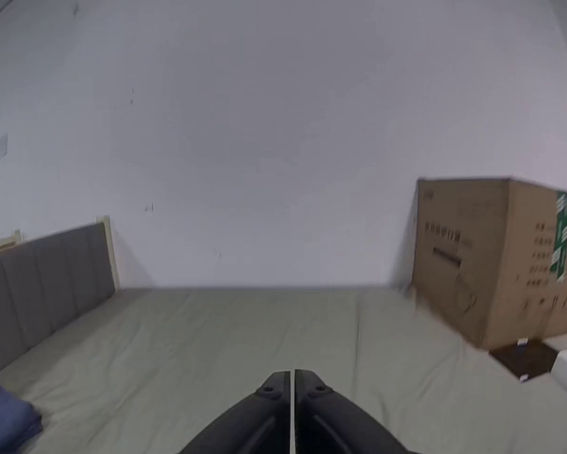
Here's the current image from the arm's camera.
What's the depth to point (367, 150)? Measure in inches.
44.1 inches
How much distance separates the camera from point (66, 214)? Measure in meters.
1.212 meters
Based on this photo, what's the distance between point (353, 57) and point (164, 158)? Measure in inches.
38.5 inches
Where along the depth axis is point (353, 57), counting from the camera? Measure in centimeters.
105.2 centimeters
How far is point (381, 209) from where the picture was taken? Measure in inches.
45.4 inches
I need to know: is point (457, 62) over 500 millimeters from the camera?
Yes
